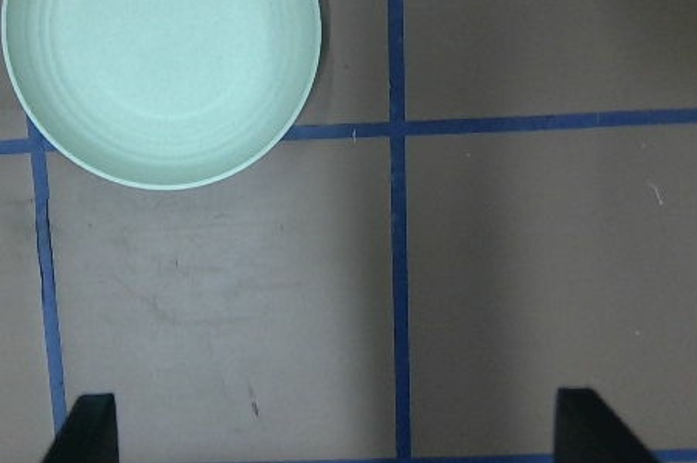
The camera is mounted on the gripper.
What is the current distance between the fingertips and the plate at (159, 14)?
About 346 mm
